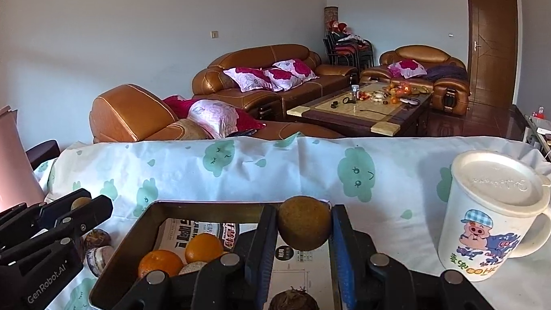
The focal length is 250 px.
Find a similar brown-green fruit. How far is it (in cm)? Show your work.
Position in the image: (305, 224)
Edge pixels: (304, 196), (304, 251)
Apparent span = 251 - 196 = 55 px
Real span: about 2.6 cm
Depth = focal length * real span / apparent span = 250 * 2.6 / 55 = 11.8 cm
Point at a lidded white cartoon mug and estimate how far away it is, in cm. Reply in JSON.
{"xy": [493, 213], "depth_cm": 13.4}
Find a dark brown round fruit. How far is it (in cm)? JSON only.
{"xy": [294, 309], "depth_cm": 15.1}
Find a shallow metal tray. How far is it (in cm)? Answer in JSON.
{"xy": [121, 258], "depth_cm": 17.2}
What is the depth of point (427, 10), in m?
3.258
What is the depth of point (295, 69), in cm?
299.0
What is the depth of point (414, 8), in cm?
336.5
